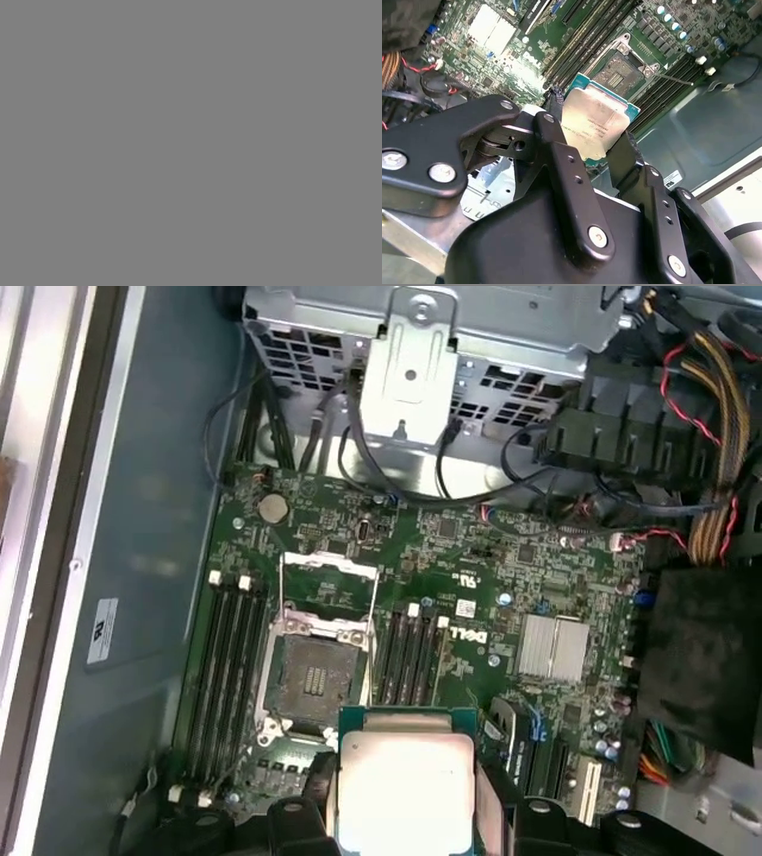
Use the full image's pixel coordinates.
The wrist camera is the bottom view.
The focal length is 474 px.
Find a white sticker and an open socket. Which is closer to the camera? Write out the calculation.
White sticker: pixel (103, 630), depth ≈ 22.2 cm
Open socket: pixel (312, 671), depth ≈ 32.9 cm
Compare the depths: 22.2 < 32.9
Answer: white sticker
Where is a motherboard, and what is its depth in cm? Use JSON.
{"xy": [476, 553], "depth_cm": 33.3}
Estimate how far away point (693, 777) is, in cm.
28.1
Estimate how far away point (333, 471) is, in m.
0.351
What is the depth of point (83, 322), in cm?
36.4
